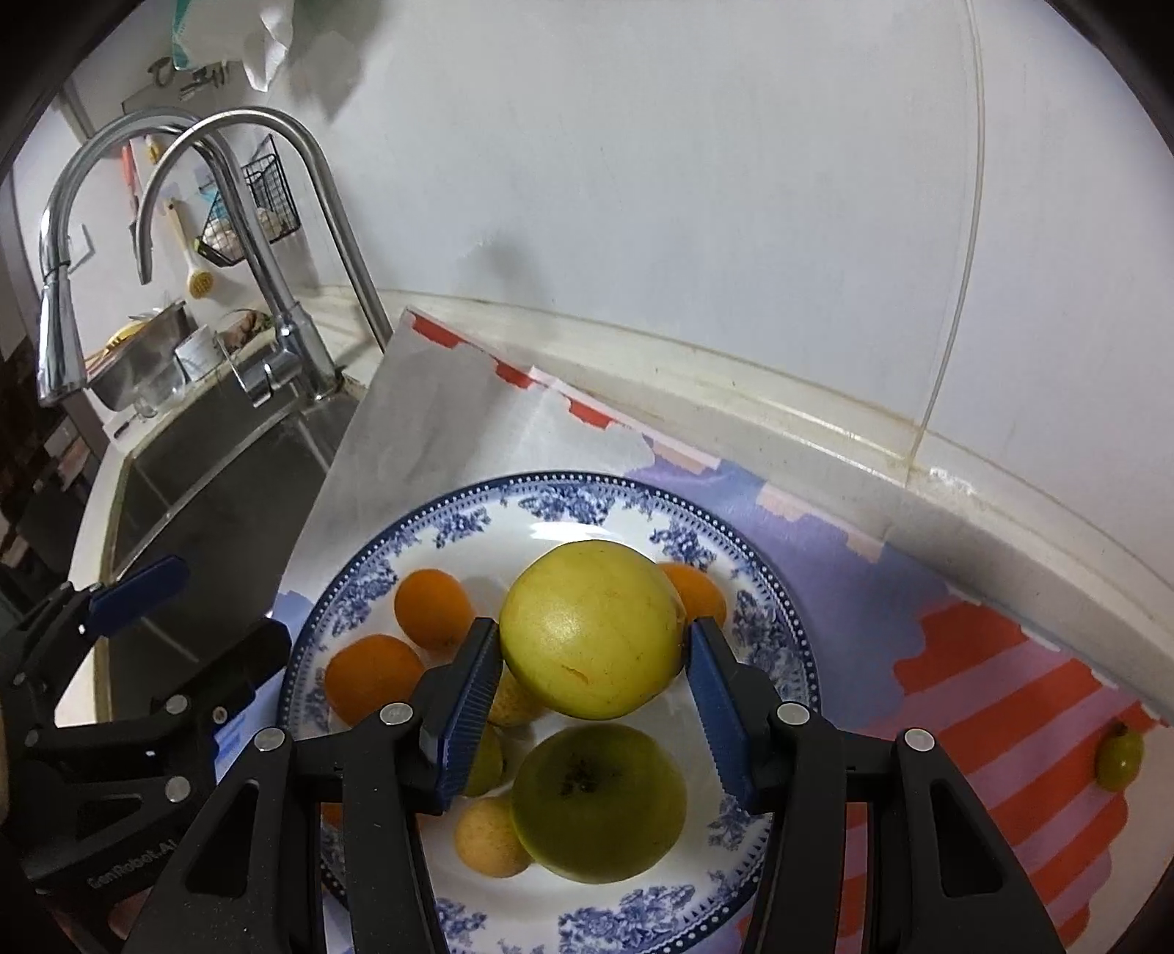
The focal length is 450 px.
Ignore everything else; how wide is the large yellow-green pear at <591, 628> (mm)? ~47 mm
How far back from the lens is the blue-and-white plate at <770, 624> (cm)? ~15.3 cm
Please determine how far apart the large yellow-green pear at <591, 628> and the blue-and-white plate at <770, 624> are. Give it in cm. ~8.5 cm
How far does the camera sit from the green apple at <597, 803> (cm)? ~9.4 cm
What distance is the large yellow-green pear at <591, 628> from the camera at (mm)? ~100 mm
